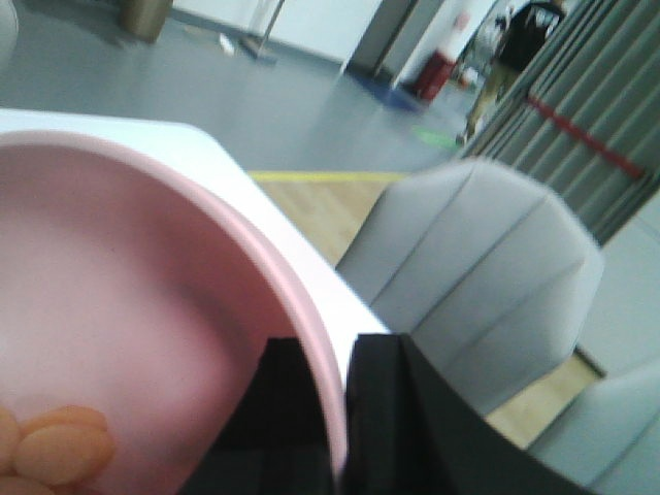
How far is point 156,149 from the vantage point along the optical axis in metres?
0.72

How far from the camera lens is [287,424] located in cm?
8.8

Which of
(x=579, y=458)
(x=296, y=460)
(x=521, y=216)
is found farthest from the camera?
(x=521, y=216)

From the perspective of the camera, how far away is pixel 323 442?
0.282 feet

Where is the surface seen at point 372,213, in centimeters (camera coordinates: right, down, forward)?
(8.3, -4.9, 107.8)

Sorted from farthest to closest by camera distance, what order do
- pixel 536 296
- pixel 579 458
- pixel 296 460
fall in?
pixel 536 296, pixel 579 458, pixel 296 460

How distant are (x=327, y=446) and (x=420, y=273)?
41.44 inches

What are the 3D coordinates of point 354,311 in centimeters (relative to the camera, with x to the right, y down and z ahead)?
(2.6, 9.8, 65.4)

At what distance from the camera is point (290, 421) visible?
0.09 metres

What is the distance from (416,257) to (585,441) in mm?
463

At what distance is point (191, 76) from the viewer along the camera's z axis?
280.8cm

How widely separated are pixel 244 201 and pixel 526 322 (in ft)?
1.94

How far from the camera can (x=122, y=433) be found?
6.28 inches

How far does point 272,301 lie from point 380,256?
0.98m

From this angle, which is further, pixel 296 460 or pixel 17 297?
pixel 17 297

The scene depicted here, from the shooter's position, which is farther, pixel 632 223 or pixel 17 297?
pixel 632 223

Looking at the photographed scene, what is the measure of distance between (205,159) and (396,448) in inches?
28.77

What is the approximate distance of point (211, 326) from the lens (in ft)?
0.51

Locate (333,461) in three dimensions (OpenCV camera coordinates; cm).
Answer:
(0.0, 3.8, 8.7)

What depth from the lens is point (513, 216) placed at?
1.06m

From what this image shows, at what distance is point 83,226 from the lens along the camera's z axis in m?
0.14

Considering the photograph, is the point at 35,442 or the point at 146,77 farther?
the point at 146,77

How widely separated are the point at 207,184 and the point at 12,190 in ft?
1.98
